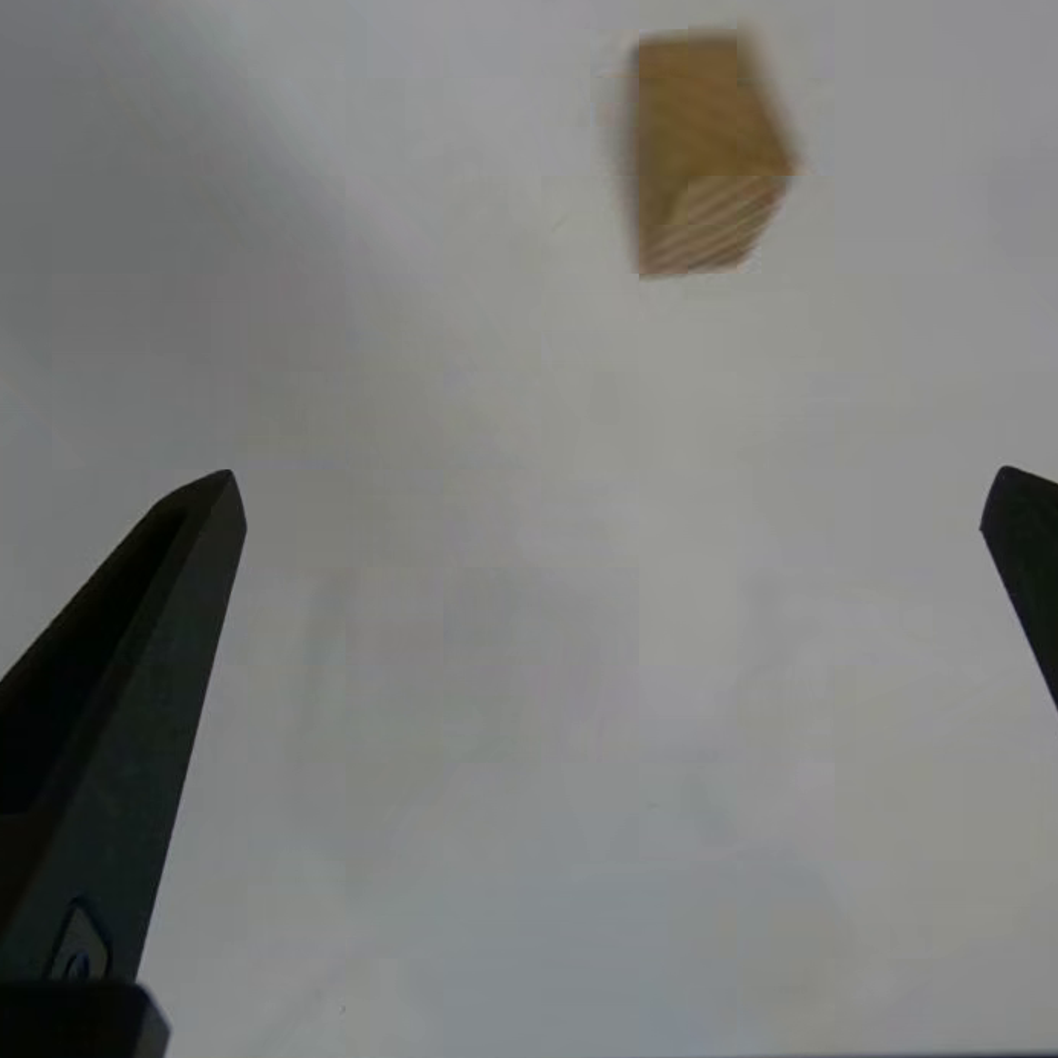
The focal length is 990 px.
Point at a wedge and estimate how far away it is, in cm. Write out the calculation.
Position in the image: (707, 152)
Edge pixels: (625, 159), (793, 144)
Apparent span = √((793 − 625)² + (159 − 144)²) = 169 px
True span ≈ 3.6 cm
Distance from the camera = focal length × true span ÷ apparent span = 990 × 3.6 ÷ 169 = 21.1 cm
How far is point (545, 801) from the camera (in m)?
0.280
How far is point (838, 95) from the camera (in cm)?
22.1
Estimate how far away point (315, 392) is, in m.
0.212
